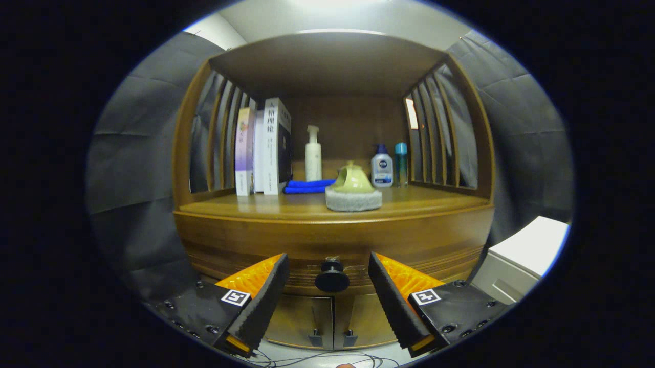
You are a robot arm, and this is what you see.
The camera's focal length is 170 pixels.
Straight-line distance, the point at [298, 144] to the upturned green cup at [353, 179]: 37.2 centimetres.
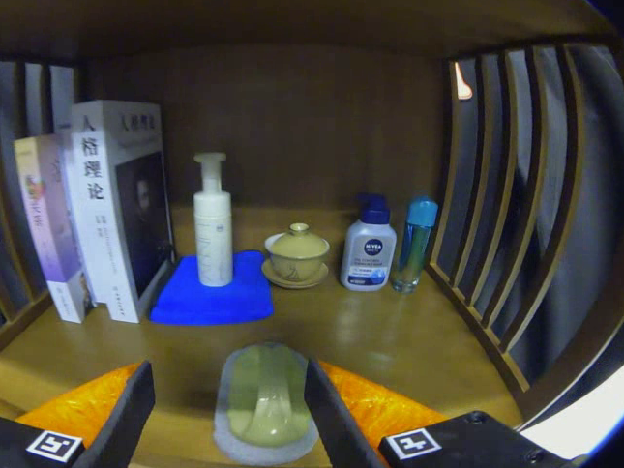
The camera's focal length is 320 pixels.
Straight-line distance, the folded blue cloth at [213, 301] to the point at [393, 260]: 24.0 centimetres.
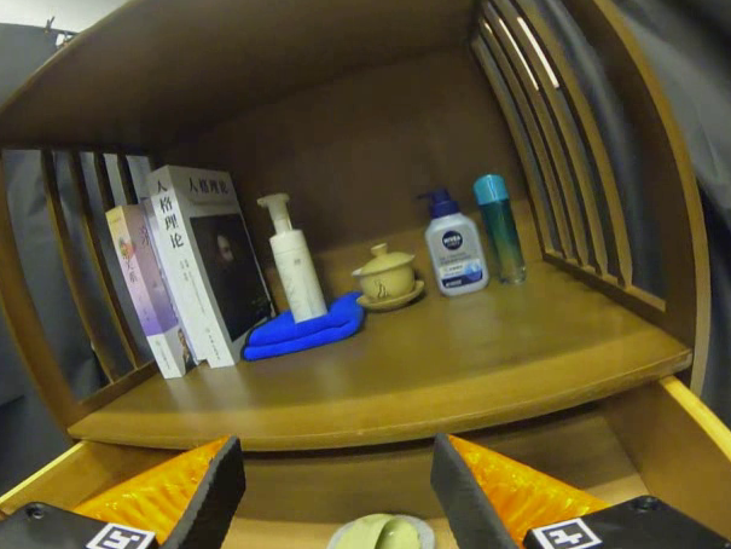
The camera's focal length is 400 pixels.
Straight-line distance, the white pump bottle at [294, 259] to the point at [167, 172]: 19.1 centimetres.
